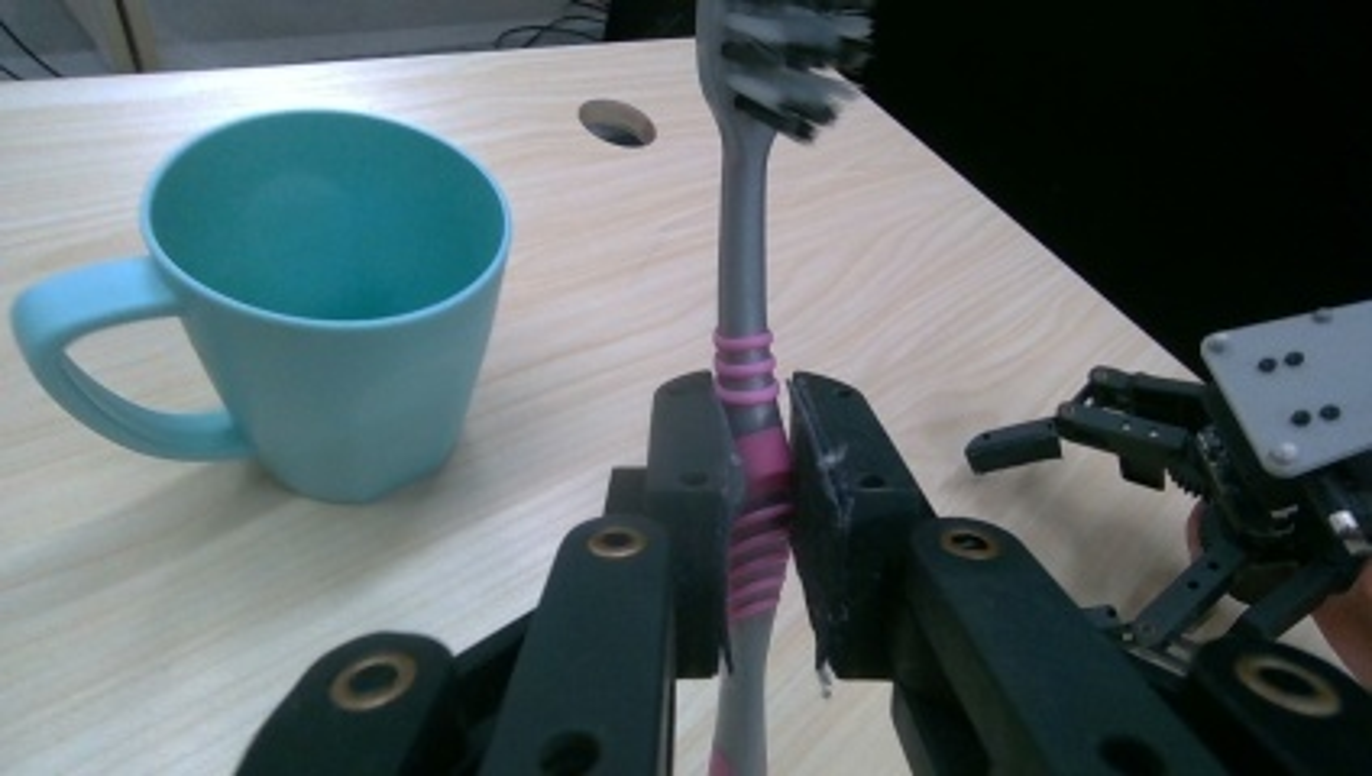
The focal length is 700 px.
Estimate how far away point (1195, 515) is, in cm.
29.8
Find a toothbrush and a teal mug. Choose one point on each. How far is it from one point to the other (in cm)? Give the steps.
Toothbrush: at (768, 43), depth ≈ 8.1 cm
Teal mug: at (325, 218), depth ≈ 22.5 cm
Gap across the image ≈ 12.7 cm
Depth gap = 22.5 − 8.1 = 14.4 cm
Straight-line distance = √(gap across the image² + depth gap²) = √(12.7² + 14.4²) = 19.2 cm
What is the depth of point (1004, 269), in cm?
47.4
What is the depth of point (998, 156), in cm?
79.5
